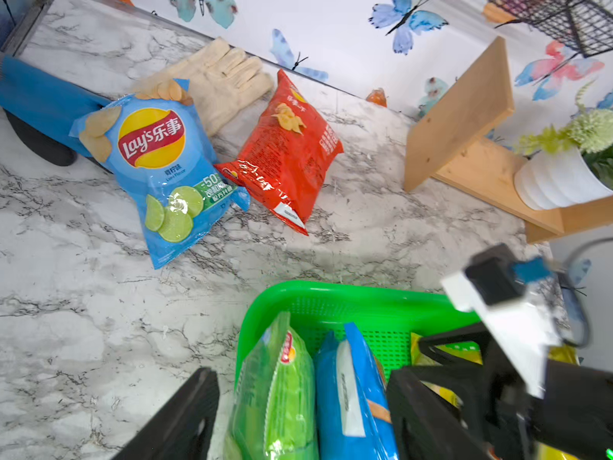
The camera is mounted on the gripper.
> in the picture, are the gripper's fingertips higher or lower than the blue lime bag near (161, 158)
In the picture, the gripper's fingertips appear lower than the blue lime bag near (161, 158).
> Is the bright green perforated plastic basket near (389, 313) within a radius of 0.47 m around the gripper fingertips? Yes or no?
yes
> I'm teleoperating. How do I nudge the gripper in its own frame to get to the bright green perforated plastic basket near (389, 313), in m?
The gripper should go 0.130 m right, 0.184 m down and 0.231 m forward.
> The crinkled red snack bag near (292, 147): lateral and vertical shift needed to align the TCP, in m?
Translate 0.014 m left and 0.023 m up.
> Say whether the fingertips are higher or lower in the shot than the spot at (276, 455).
The fingertips are higher in the shot.
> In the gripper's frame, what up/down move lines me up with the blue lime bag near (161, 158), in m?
In the gripper's frame, the vertical correction needed to align with the blue lime bag near (161, 158) is 0.023 m up.
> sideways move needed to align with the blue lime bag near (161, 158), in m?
0.170 m left, roughly.
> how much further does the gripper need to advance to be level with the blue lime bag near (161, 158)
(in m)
That'd be 0.256 m.
